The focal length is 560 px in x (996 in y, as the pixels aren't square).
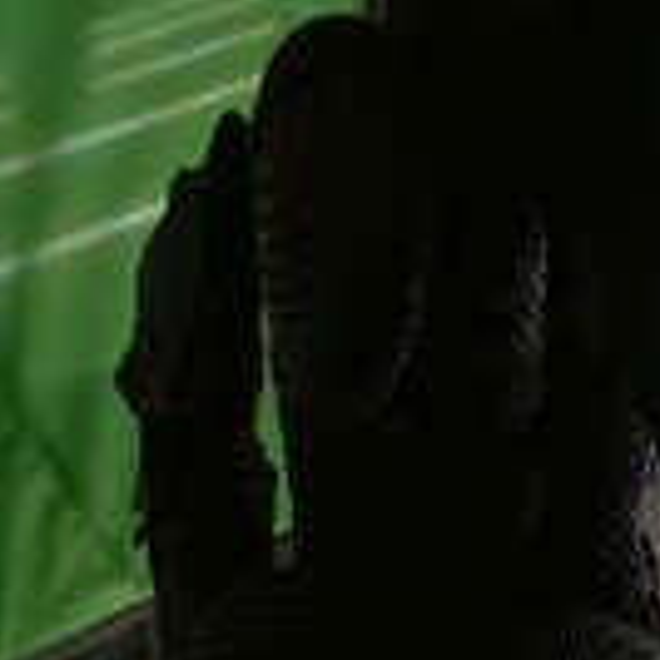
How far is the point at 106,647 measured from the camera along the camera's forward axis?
2.38 metres

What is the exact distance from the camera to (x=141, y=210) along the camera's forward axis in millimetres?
1282

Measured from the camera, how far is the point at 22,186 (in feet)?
4.03

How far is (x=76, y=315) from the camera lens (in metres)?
1.33

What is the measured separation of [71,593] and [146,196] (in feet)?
2.10

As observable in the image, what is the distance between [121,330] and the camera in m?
1.36

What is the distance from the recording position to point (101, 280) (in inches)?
51.87

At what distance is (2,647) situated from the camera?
1516 millimetres

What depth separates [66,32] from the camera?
1170 millimetres

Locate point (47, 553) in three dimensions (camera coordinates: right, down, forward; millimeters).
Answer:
(-684, 304, 1480)

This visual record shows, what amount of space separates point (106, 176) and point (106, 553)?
1.930 feet

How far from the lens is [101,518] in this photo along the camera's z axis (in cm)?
151.1

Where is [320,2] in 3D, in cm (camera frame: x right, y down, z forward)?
(-1.9, -40.1, 120.8)

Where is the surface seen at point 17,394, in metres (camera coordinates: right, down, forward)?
(-0.701, 0.079, 1.366)
